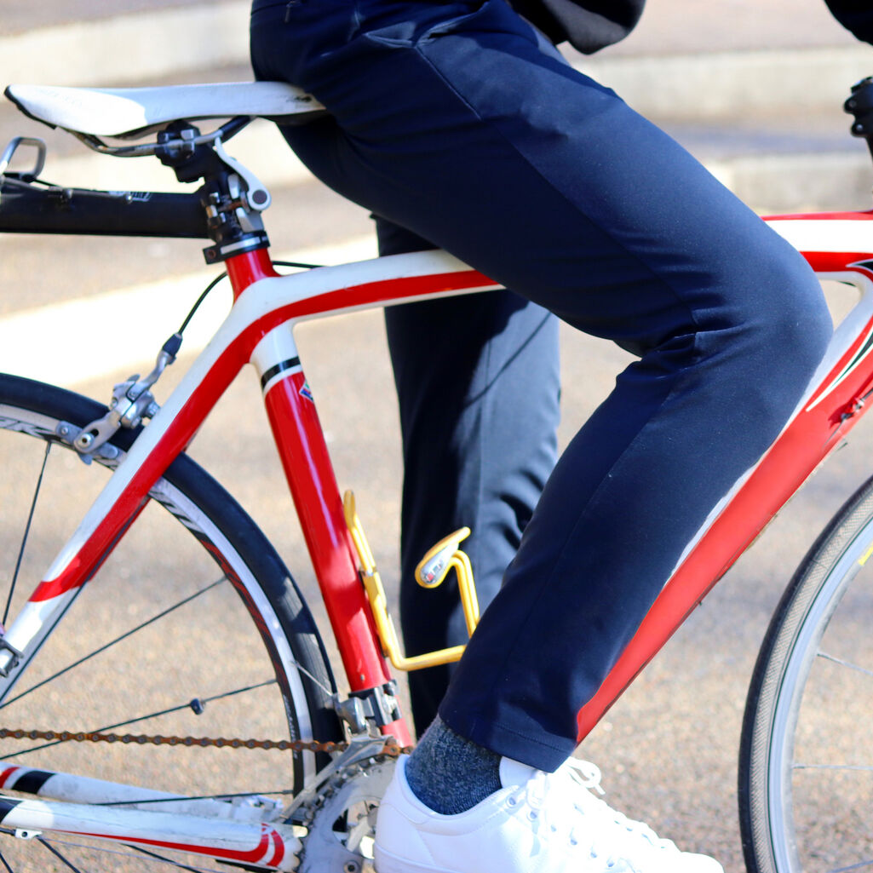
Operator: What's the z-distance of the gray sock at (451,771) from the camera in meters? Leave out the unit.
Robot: 1.40
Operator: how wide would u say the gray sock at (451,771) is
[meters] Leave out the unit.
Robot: 0.07
